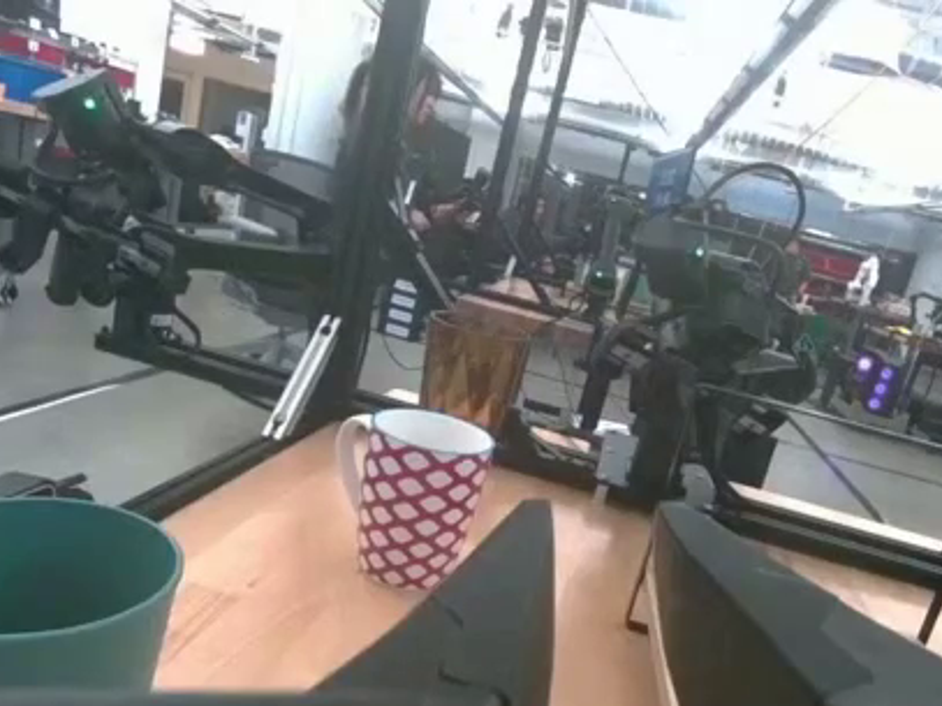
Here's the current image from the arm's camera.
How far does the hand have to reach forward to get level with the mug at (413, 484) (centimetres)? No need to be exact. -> 34 cm
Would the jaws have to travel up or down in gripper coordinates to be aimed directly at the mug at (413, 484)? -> down
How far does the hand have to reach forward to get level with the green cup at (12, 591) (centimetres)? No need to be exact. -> 13 cm
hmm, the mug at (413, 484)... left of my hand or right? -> left
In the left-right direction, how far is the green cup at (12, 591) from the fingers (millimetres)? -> 193 mm left
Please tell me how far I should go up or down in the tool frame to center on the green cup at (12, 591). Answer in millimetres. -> 97 mm down
